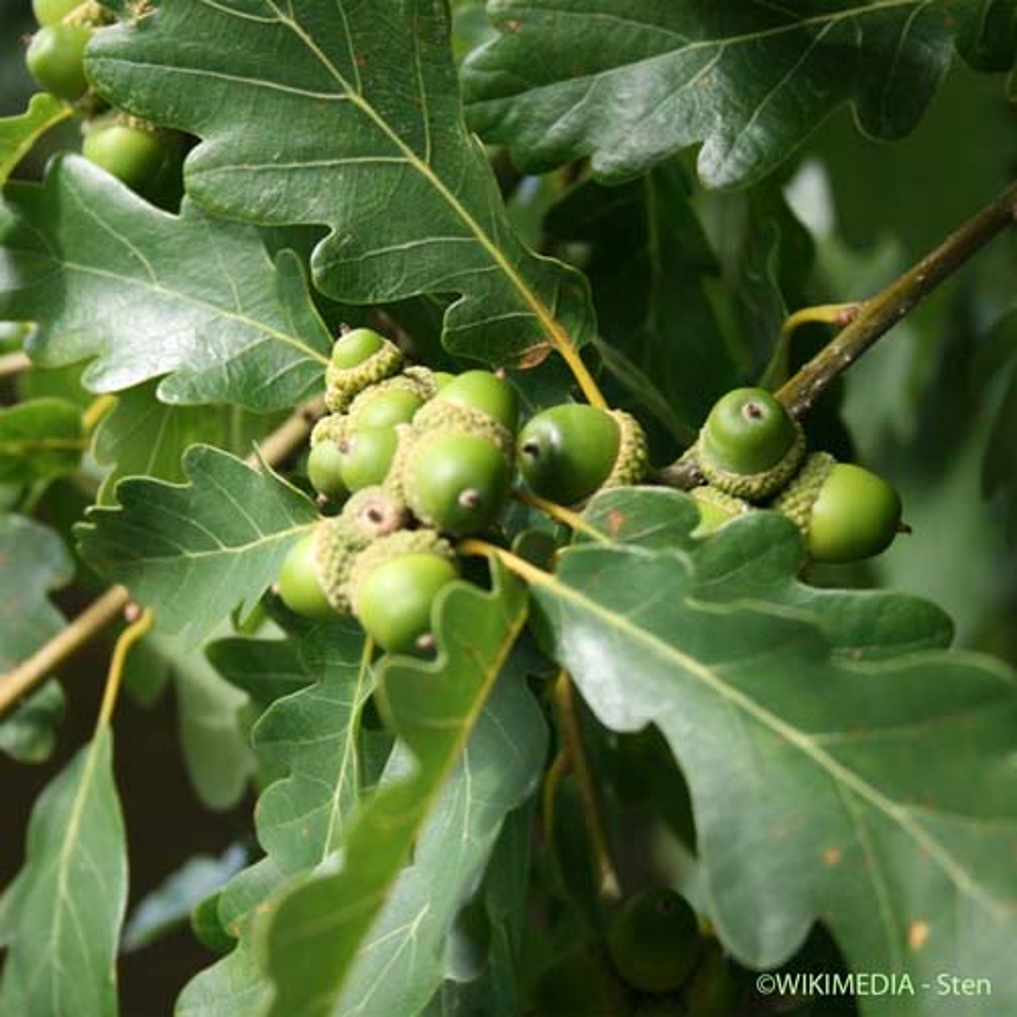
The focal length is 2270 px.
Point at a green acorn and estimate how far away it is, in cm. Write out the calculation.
Location: (841, 509)
Edges: (790, 485), (895, 533)
Span in the image = √((895 - 790)² + (533 - 485)²) = 115 px
True span ≈ 2.0 cm
Depth = focal length × true span / span in the image = 2270 × 2.0 / 115 = 39.5 cm
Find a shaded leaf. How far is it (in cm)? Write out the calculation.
Location: (452, 863)
Edges: (383, 1013), (521, 676)
Span in the image = √((521 - 383)² + (1013 - 676)²) = 364 px
True span ≈ 6.4 cm
Depth = focal length × true span / span in the image = 2270 × 6.4 / 364 = 39.9 cm
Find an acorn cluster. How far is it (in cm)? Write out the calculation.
Location: (430, 483)
Edges: (279, 576), (621, 413)
Span in the image = √((621 - 279)² + (576 - 413)²) = 379 px
True span ≈ 6.4 cm
Depth = focal length × true span / span in the image = 2270 × 6.4 / 379 = 38.3 cm
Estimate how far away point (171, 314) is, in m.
0.453
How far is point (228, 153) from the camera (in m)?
0.416
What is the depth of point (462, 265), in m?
0.424
